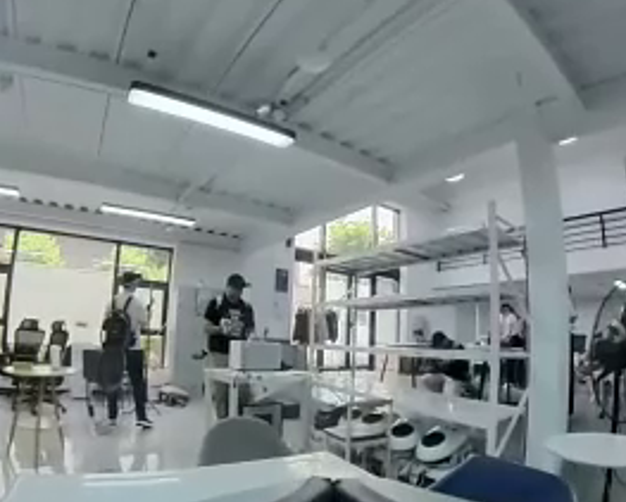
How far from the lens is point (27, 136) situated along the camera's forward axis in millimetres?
3112

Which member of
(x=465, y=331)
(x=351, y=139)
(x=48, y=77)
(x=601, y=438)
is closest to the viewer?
(x=601, y=438)

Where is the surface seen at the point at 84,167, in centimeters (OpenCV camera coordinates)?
(-256.0, -98.8, 371.6)

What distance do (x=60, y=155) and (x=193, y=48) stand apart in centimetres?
237.9

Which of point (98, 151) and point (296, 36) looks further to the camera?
point (98, 151)

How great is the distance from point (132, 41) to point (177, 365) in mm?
4135

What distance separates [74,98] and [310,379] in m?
3.259

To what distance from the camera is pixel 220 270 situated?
5.327 m

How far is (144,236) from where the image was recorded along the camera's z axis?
4954 mm

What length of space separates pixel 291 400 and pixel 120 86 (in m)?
2.965

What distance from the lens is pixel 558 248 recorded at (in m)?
2.232

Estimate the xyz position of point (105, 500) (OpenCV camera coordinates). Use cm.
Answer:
(-21.1, 24.0, 27.9)

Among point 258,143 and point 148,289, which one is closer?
point 258,143

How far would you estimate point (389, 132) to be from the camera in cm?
318.3

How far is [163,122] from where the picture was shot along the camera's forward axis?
10.229 feet

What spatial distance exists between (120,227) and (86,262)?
0.680 meters

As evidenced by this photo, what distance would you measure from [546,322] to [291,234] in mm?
3519

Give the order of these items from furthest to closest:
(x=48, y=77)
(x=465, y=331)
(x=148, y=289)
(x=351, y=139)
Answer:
1. (x=465, y=331)
2. (x=148, y=289)
3. (x=351, y=139)
4. (x=48, y=77)

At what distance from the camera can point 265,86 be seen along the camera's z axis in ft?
8.787

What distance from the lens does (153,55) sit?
2.293 m

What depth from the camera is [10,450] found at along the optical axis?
232.1 cm

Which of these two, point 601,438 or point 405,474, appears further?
point 405,474

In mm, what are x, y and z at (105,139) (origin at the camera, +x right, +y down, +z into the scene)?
(-2056, -1153, 3330)
